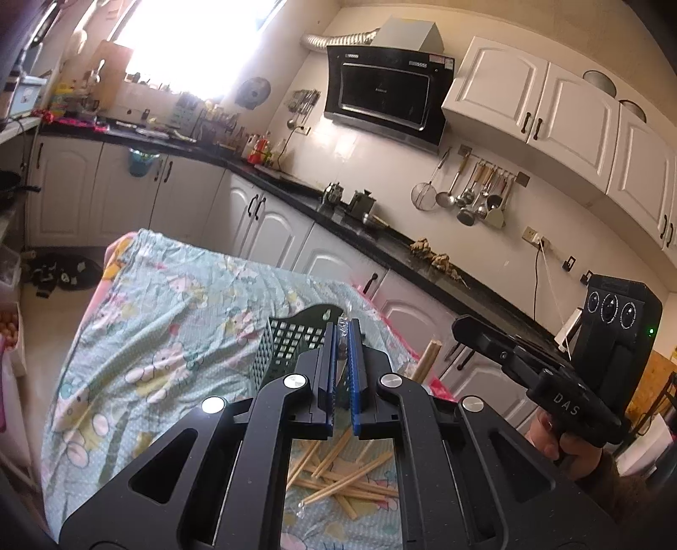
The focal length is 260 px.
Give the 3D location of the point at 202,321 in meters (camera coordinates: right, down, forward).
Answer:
(-0.256, 0.098, 0.441)

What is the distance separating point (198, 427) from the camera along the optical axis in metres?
0.053

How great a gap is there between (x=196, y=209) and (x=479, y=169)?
1.720 m

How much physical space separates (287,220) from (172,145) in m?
0.842

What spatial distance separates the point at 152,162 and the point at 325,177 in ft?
3.784

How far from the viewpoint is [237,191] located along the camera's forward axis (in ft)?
4.653

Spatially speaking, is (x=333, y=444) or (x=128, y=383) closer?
(x=128, y=383)

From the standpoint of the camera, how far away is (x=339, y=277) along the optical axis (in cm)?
106.5

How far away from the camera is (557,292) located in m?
1.019

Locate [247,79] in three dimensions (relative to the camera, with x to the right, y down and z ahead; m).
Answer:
(-0.741, -1.563, 1.630)

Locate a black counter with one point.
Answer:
(381, 237)

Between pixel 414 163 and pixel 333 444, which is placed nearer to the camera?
pixel 333 444

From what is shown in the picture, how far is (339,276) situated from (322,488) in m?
0.855

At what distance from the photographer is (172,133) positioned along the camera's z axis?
1.326 meters

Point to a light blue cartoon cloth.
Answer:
[160,322]

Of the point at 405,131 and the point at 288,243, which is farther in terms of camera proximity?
the point at 405,131

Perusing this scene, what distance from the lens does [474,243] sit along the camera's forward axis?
126.9cm

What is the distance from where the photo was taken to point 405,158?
1454 millimetres

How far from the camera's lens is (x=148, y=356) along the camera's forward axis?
303mm

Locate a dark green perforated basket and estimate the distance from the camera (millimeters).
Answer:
[291, 342], 393 millimeters
